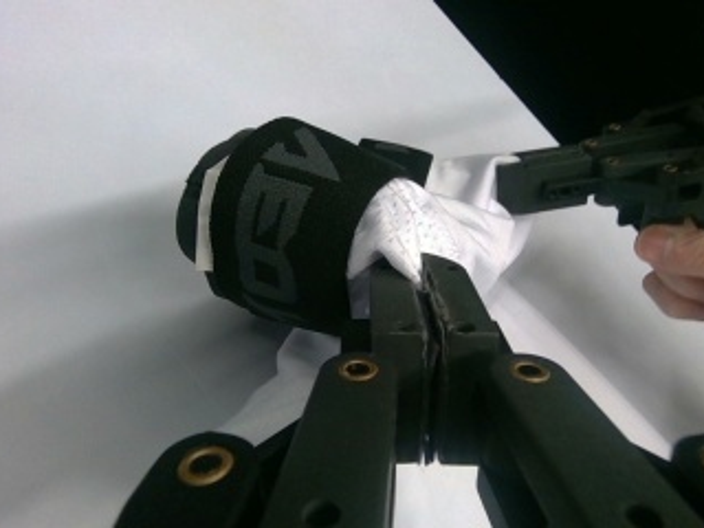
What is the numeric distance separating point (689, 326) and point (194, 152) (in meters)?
0.373

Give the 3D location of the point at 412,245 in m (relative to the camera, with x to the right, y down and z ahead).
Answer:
(0.014, -0.004, 0.111)

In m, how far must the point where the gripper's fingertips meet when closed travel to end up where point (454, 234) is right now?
0.033

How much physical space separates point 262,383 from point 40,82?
14.6 cm

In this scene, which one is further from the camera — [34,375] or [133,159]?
[133,159]

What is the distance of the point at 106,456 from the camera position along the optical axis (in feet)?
0.447

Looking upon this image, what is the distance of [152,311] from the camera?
0.537 feet

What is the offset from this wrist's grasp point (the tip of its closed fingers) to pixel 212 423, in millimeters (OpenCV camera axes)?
(-59, 44, 42)

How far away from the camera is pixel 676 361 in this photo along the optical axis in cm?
31.9

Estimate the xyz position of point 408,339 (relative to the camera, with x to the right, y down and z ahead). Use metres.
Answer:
(0.010, 0.013, 0.081)

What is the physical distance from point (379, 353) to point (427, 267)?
33 millimetres

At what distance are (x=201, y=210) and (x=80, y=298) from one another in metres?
0.070

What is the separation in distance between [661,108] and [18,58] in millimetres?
289

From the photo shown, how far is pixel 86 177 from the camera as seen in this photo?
17.7 cm

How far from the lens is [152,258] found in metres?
0.173

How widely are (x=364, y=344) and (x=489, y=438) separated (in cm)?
2.7

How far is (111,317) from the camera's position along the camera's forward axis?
15.6 cm

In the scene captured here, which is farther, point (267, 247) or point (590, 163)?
point (590, 163)

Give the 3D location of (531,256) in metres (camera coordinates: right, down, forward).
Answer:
(0.114, -0.005, 0.298)

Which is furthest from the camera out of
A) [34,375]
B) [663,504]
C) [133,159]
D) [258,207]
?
[133,159]

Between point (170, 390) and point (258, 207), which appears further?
point (170, 390)

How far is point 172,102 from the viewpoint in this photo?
0.218 m

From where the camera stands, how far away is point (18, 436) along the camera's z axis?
0.129 m

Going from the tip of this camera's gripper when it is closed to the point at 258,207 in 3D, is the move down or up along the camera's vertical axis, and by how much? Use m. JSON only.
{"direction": "up", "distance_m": 0.020}

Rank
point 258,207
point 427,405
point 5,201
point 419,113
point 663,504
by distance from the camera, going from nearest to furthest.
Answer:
point 663,504 → point 427,405 → point 258,207 → point 5,201 → point 419,113

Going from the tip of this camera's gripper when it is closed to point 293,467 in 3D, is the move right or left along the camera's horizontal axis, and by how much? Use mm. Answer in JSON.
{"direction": "left", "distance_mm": 21}

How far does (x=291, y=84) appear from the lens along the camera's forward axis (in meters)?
0.270
